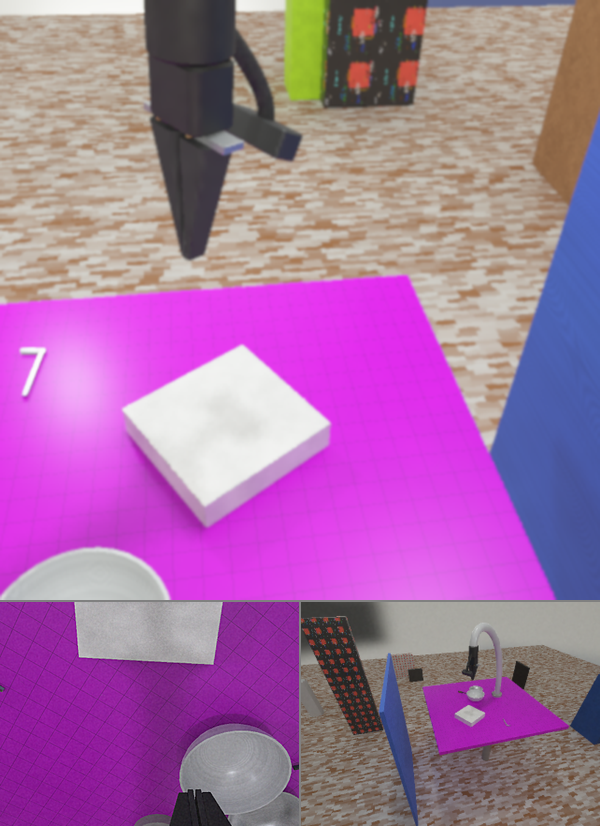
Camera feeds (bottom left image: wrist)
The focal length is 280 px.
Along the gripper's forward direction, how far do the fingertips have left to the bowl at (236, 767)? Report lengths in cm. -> 28.4 cm
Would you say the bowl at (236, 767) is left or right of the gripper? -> Right
